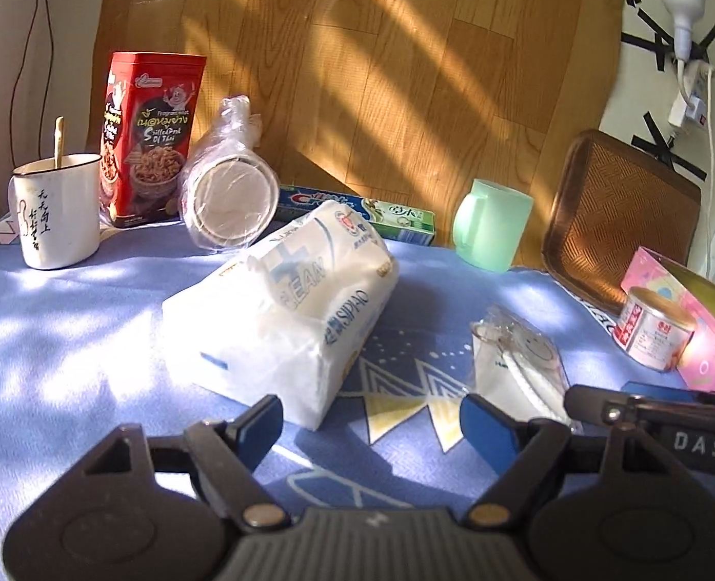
<question>I want to know how far the spot at (525, 204) is from the camera.</question>
<answer>41.7 centimetres</answer>
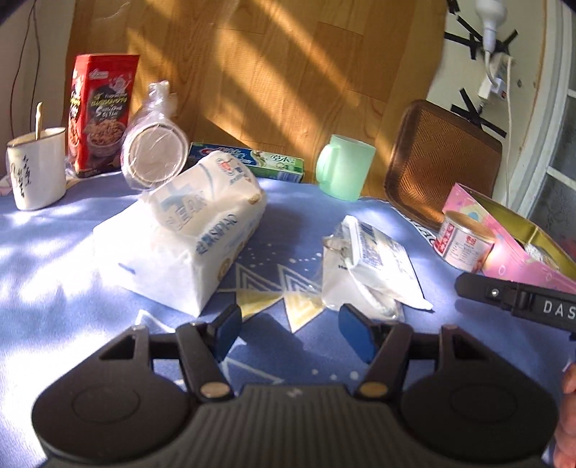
<question>I want to know how far the spot at (118, 144) is from the camera.</question>
<answer>33.2 centimetres</answer>
